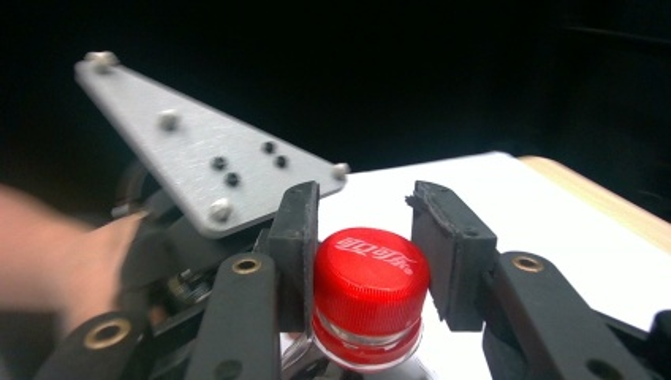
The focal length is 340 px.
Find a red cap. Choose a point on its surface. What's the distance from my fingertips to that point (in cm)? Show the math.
Where the fingertips would meet: pixel (361, 216), depth ≈ 11.2 cm
Red cap: pixel (371, 266), depth ≈ 8.5 cm
Forward = object depth - fingertip depth = 8.5 - 11.2 = -2.7 cm
Right of the fingertips ≈ 0.0 cm
Down from the fingertips ≈ 1.0 cm
Straight-line distance = √(forward² + right² + down²) = √((-2.7)² + 0.0² + 1.0²) = 2.9 cm
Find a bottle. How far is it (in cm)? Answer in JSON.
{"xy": [361, 336], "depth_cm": 8.0}
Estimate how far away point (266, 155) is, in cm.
11.5
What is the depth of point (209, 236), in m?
0.092
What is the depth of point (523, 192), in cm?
48.2
